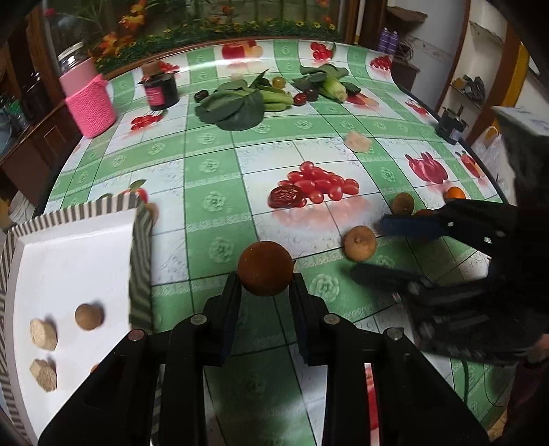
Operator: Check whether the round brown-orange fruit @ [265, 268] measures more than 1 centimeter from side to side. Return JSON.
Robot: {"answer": true}
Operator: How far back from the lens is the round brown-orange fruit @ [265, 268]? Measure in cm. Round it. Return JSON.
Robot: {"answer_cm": 11}
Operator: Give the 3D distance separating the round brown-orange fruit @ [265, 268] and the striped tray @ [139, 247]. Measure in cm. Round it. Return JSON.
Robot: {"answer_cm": 9}
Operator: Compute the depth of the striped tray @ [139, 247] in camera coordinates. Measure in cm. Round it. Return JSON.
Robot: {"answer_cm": 13}
